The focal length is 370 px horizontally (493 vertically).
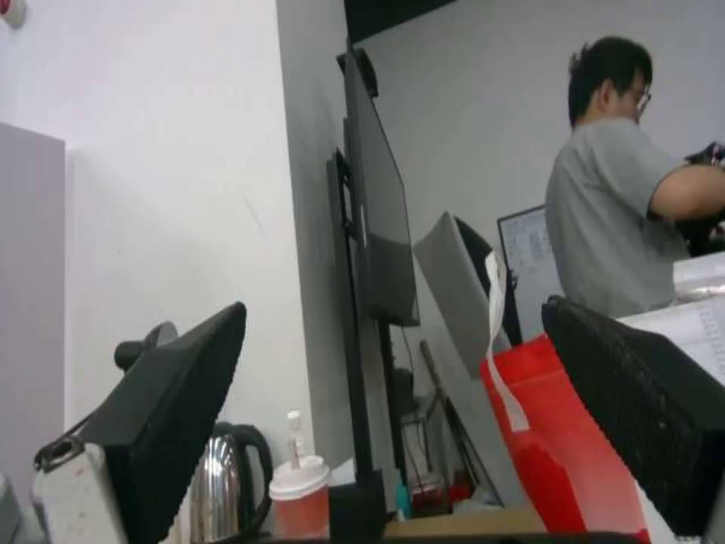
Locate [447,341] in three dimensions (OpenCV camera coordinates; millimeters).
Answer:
(763, 477, 3338)

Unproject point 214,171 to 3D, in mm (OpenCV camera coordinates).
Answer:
(-467, -236, 1143)

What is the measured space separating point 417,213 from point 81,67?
2576 millimetres

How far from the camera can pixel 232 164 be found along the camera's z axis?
1.129m

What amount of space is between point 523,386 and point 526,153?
10.437 ft

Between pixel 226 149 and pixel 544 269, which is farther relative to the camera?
pixel 544 269

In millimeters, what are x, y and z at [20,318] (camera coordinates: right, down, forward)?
(-1071, 108, 1129)

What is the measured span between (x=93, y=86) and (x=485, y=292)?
1795 millimetres

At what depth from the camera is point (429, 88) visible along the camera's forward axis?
3.506 metres

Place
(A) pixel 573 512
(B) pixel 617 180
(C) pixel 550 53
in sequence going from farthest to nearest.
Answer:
(C) pixel 550 53 > (B) pixel 617 180 > (A) pixel 573 512

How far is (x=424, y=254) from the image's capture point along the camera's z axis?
2090mm

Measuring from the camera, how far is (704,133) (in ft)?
9.152

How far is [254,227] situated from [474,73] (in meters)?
2.968

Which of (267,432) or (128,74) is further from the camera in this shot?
(128,74)

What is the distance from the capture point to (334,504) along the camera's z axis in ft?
2.672

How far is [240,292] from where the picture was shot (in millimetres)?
1070

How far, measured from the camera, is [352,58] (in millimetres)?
1076

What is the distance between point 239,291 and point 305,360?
0.260 metres

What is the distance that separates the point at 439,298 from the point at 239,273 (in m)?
1.317

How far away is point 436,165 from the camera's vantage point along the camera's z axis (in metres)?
3.400

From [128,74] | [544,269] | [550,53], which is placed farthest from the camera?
[550,53]

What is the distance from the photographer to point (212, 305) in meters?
1.091

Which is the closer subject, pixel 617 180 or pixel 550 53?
pixel 617 180
